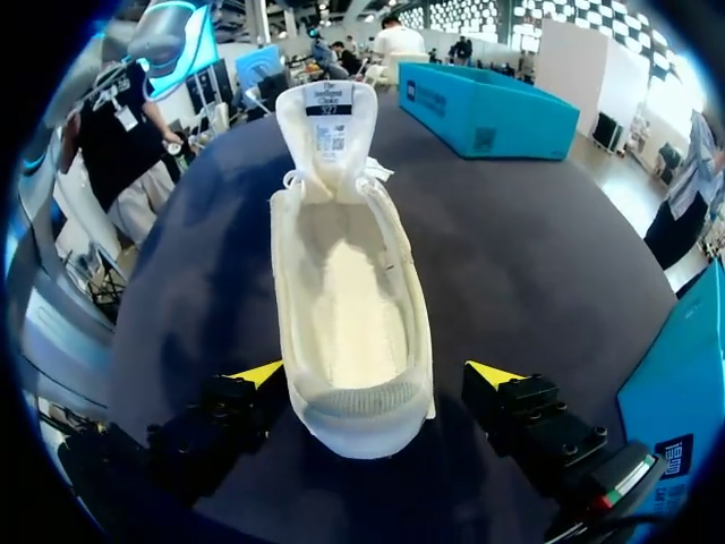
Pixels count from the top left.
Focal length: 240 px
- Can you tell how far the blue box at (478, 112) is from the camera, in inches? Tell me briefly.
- Close to 11 in.
